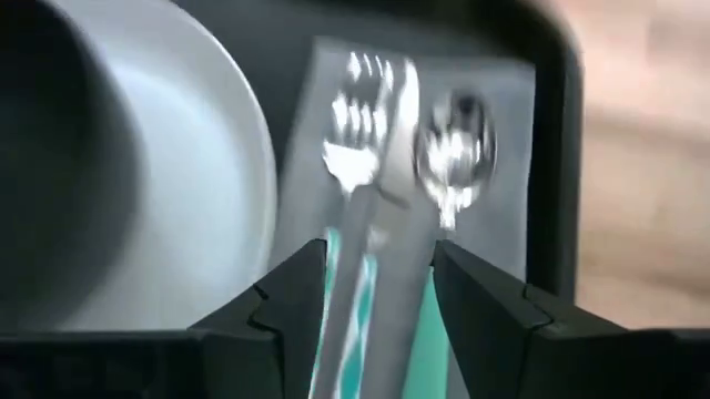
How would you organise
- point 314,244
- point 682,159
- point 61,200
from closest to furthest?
point 314,244
point 61,200
point 682,159

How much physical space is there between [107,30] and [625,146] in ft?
0.95

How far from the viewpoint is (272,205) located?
17.0cm

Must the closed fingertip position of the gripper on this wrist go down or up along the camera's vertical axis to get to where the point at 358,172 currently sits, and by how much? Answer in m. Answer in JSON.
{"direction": "up", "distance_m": 0.031}

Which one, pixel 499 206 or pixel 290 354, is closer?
pixel 290 354

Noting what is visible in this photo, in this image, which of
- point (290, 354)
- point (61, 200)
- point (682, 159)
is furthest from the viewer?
point (682, 159)

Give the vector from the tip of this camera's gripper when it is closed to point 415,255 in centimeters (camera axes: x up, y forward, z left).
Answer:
(-0.8, 5.7, -1.8)

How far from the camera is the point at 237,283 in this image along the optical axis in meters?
0.16

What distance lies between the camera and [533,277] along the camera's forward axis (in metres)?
0.16

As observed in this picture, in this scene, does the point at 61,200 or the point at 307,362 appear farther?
the point at 61,200

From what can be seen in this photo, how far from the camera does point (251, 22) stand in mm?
214

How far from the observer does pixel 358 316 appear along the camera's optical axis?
15.6 centimetres

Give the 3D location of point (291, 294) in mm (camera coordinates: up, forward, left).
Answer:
(-19, 71, 12)

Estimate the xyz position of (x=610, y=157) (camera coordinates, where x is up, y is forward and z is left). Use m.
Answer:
(0.021, 0.191, -0.138)

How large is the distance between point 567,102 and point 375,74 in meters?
0.10

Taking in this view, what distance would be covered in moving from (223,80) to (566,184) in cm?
17.5

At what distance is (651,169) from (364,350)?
178 millimetres

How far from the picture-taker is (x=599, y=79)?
20.5 cm

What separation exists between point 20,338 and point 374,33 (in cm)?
21.1

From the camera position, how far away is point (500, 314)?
69 mm

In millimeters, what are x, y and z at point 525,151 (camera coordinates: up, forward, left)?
(23, 173, -83)

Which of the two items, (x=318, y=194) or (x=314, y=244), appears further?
(x=318, y=194)

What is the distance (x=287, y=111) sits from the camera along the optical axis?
197mm

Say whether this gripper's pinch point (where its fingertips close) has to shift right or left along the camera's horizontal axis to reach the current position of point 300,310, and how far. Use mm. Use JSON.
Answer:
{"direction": "left", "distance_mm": 21}

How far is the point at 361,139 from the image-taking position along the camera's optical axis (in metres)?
0.18

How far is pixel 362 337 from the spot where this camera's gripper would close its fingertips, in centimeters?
6.1

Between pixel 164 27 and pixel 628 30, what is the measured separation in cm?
26.9
